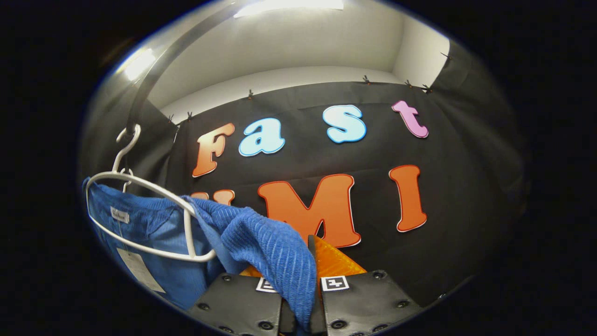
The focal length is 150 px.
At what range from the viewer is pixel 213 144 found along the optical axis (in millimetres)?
712

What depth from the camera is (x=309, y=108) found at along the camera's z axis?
685 mm

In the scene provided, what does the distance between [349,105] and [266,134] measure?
0.442 metres

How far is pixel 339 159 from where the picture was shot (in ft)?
1.783

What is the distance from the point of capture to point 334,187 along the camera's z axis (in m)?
0.505

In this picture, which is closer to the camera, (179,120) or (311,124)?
(311,124)

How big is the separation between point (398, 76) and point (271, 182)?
2134 millimetres

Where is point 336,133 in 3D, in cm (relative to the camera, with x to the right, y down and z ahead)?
(15.5, -18.3, 59.4)

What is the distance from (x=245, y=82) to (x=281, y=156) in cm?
151.2

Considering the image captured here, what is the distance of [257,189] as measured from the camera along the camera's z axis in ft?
1.829

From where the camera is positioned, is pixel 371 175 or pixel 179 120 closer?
pixel 371 175

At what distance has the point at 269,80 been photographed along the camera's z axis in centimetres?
135.0

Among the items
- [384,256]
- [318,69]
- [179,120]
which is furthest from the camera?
[318,69]

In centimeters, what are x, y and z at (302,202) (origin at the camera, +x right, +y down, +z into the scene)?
(1.1, 12.1, 50.5)

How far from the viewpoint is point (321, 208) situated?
486 millimetres

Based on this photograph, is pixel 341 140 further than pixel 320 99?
No

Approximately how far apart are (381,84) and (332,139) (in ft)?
2.051

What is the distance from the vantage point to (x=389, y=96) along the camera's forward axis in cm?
63.6

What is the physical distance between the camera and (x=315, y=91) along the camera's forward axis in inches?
28.90

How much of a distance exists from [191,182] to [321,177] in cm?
67.4

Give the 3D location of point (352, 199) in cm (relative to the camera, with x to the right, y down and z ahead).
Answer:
(18.0, 10.6, 47.8)

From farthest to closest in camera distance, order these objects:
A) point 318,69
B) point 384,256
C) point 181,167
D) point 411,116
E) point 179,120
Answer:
point 318,69, point 179,120, point 181,167, point 411,116, point 384,256

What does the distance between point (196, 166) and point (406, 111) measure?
1.186 metres
